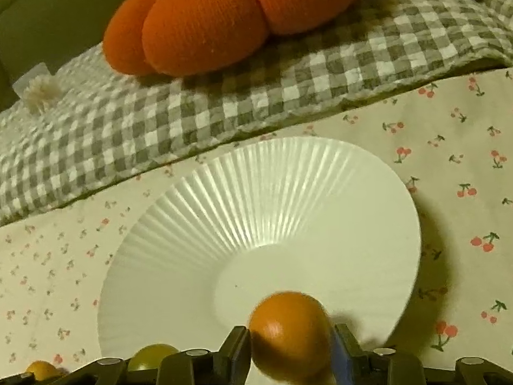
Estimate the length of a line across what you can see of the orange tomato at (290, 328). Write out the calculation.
Physical size: about 3.4 cm
Endpoints: (286, 381), (293, 291)
Apparent size = sqrt((293 - 286)^2 + (381 - 291)^2) = 90 px
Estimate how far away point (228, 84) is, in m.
0.385
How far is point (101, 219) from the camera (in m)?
0.399
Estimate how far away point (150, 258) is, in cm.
28.1
